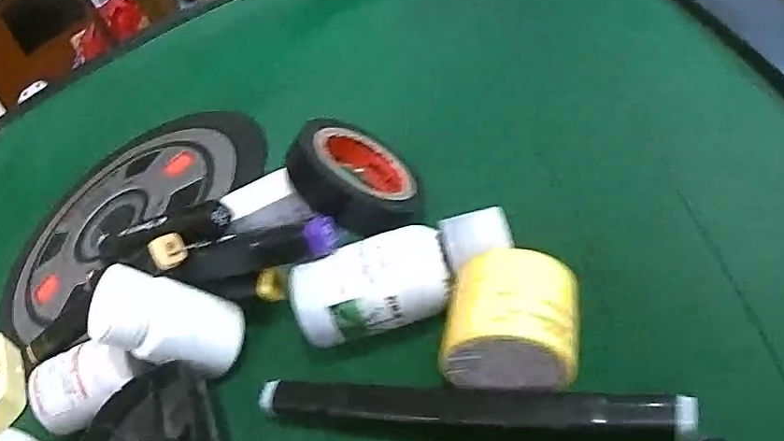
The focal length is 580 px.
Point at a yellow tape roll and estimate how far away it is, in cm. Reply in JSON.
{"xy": [514, 310], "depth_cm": 16.1}
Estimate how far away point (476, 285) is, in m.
0.173
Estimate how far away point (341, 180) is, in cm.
21.4
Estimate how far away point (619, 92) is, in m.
0.279
